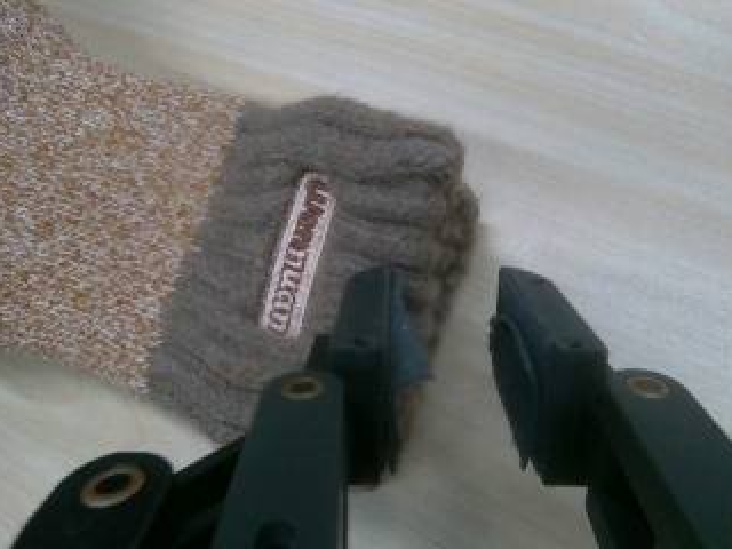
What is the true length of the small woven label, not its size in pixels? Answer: It's about 0.041 m long.
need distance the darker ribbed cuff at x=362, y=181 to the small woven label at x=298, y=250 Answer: It's about 0.022 m.
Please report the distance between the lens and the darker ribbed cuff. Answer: Roughly 0.116 m.
